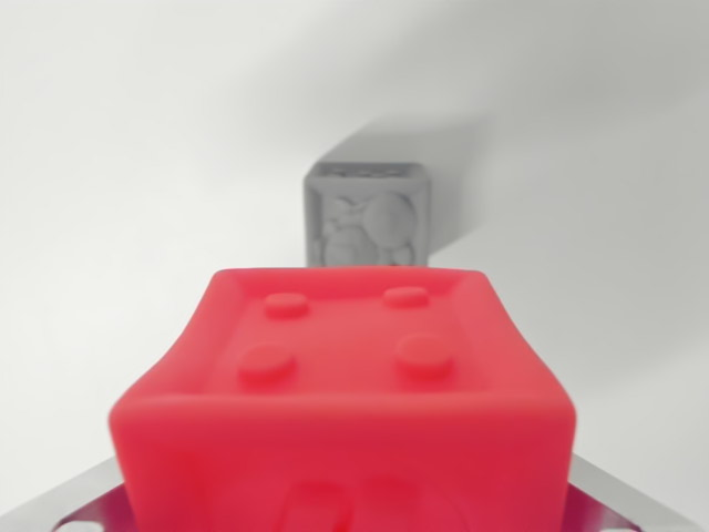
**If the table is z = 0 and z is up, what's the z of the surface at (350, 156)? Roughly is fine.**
Its height is 0 cm.

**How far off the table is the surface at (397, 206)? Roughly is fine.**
It's 5 cm up.

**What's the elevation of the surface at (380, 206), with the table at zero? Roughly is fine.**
Its height is 5 cm.

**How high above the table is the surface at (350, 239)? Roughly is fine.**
It's 5 cm up.

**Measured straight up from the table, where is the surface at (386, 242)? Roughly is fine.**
Its height is 5 cm.

